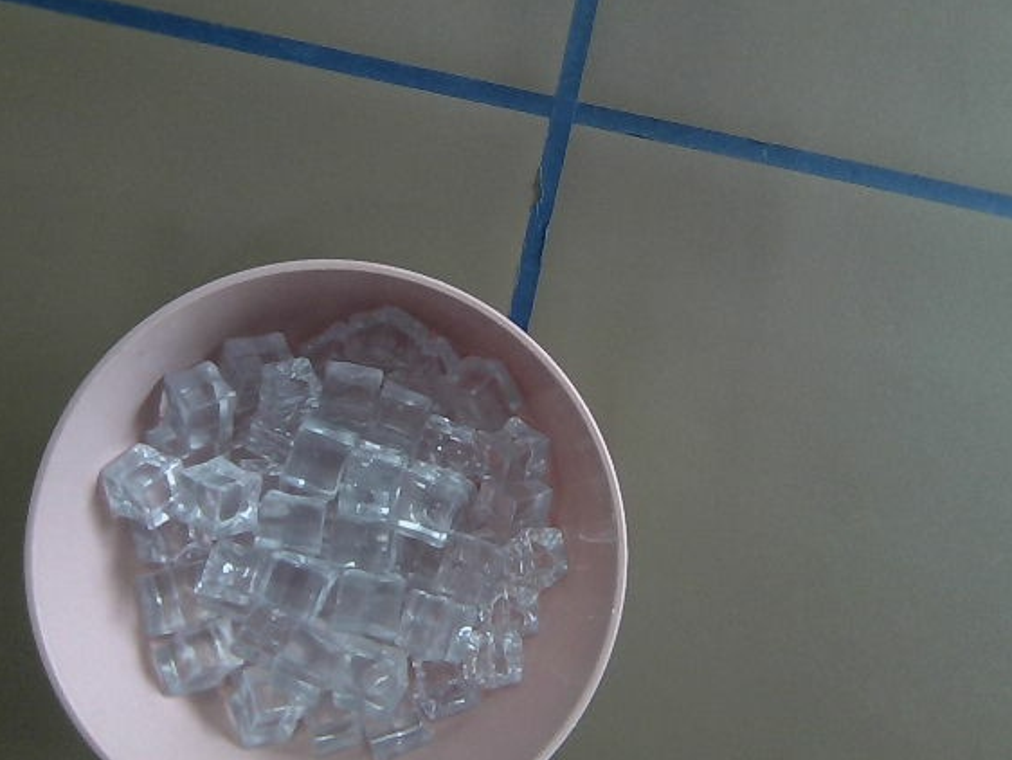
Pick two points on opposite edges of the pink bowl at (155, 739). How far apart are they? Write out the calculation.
True size: about 20.2 cm
Edge pixels: (27, 524), (623, 524)
Apparent size = 623 - 27 = 596 px
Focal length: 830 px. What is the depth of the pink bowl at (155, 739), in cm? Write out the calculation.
Distance from the camera = focal length * true size / apparent size = 830 * 20.2 / 596 = 28.1 cm
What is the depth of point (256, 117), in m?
0.38
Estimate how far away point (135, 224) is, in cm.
37.6
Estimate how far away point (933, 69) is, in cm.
38.9
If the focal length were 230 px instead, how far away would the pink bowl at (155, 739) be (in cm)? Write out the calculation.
Distance from the camera = focal length * true size / apparent size = 230 * 20.2 / 596 = 7.8 cm
